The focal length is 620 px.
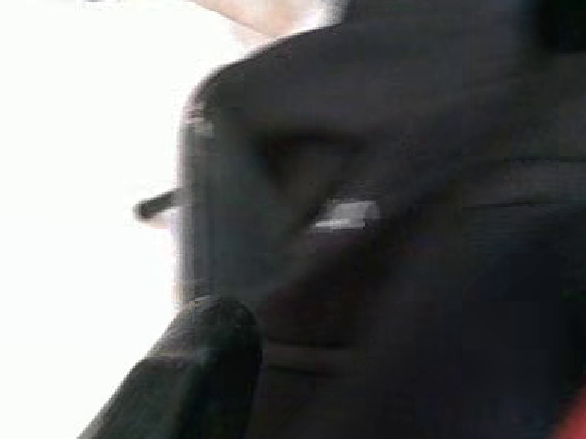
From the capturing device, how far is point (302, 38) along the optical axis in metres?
0.202

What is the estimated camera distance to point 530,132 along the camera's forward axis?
103 mm

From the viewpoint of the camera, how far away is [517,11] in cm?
12.3

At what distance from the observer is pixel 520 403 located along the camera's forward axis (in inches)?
3.86

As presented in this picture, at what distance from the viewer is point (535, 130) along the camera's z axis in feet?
0.337

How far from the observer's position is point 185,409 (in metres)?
0.064

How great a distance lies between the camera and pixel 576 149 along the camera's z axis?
0.321ft
